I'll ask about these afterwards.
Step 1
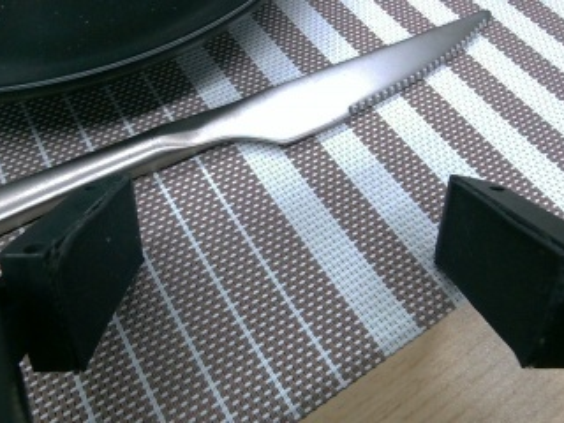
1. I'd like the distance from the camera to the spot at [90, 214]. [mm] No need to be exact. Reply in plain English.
Measured from the camera, the spot at [90, 214] is 69 mm away.
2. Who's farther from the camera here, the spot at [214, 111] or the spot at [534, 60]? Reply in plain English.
Of the two, the spot at [214, 111] and the spot at [534, 60], the farther is the spot at [534, 60].
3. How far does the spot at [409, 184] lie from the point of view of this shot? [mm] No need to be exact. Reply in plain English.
From the viewpoint of this photo, the spot at [409, 184] is 113 mm away.
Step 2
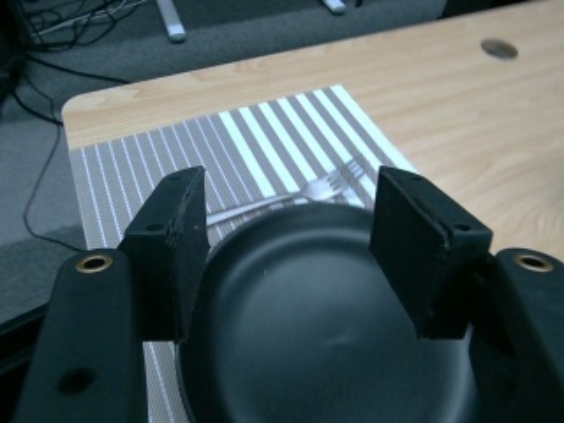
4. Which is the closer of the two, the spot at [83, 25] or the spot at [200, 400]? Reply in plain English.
Comparing how far the spot at [83, 25] and the spot at [200, 400] are from the camera, the nearer is the spot at [200, 400].
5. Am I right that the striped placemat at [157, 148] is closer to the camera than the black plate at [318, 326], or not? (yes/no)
No
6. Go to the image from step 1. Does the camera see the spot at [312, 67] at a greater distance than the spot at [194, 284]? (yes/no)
Yes
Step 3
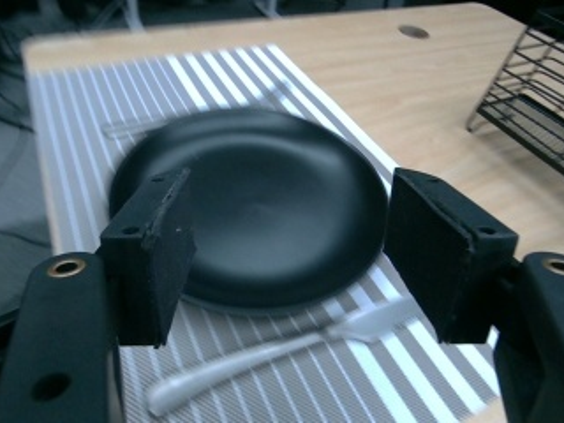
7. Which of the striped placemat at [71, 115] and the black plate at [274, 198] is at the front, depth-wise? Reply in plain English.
Measured from the camera, the closer of the striped placemat at [71, 115] and the black plate at [274, 198] is the black plate.
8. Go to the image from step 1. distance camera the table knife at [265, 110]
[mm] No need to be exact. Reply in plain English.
The distance between the lens and the table knife at [265, 110] is 116 mm.
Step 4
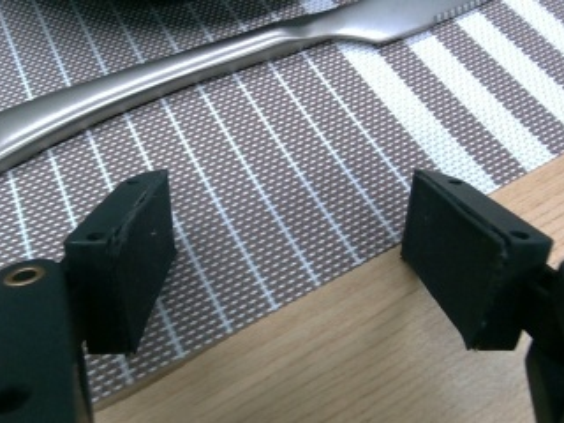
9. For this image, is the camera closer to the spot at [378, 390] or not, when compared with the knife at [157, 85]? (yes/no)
Yes
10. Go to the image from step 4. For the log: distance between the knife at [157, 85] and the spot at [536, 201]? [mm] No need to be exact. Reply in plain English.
The distance separating the knife at [157, 85] and the spot at [536, 201] is roughly 120 mm.
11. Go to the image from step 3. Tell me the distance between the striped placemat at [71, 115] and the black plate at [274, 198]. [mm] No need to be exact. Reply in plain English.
In the real scene, the striped placemat at [71, 115] and the black plate at [274, 198] are separated by 220 mm, point to point.
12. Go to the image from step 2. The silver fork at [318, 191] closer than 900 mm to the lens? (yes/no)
Yes
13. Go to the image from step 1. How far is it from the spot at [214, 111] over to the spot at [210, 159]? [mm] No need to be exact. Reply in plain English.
Straight-line distance, the spot at [214, 111] to the spot at [210, 159]: 15 mm.
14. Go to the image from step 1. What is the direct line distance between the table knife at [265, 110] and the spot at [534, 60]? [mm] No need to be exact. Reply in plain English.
The straight-line distance between the table knife at [265, 110] and the spot at [534, 60] is 100 mm.
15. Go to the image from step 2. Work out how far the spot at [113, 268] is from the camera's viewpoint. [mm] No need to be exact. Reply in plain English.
The spot at [113, 268] is at a depth of 69 mm.
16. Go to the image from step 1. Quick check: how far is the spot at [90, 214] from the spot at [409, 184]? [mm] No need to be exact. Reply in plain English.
The distance separating the spot at [90, 214] and the spot at [409, 184] is roughly 85 mm.
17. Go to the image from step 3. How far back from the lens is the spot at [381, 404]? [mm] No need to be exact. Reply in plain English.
The spot at [381, 404] appears at a camera distance of 226 mm.
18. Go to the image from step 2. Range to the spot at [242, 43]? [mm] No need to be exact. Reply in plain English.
Measured from the camera, the spot at [242, 43] is 1645 mm away.
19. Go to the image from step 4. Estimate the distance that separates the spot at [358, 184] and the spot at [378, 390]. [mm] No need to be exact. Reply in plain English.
Between the spot at [358, 184] and the spot at [378, 390], the distance is 55 mm.
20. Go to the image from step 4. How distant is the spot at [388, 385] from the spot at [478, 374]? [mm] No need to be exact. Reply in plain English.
The 3D distance between the spot at [478, 374] and the spot at [388, 385] comes to 22 mm.
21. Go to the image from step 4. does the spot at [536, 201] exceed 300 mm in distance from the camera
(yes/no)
No
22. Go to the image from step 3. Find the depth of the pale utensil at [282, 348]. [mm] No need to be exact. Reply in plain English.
The distance between the lens and the pale utensil at [282, 348] is 234 mm.
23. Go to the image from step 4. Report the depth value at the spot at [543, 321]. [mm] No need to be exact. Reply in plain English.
The picture puts the spot at [543, 321] at a depth of 64 mm.
